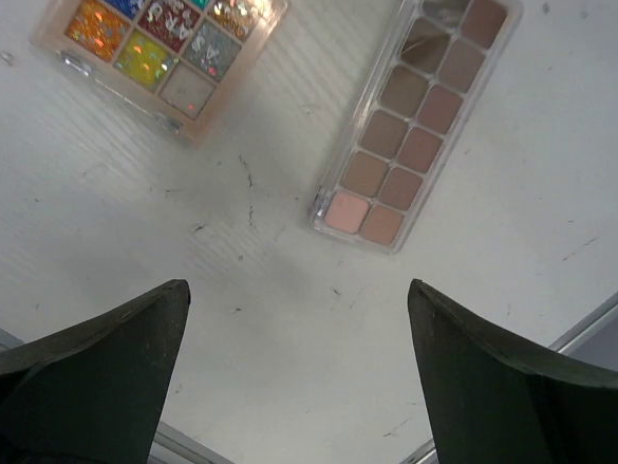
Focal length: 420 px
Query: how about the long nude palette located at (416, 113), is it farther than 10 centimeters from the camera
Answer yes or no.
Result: yes
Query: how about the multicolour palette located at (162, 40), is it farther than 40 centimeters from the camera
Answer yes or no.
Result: no
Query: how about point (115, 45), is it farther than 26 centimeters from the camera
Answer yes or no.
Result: no
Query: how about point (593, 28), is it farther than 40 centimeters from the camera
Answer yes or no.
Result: no
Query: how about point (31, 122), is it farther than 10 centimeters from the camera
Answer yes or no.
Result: yes
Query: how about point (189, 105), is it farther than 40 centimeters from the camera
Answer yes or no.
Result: no
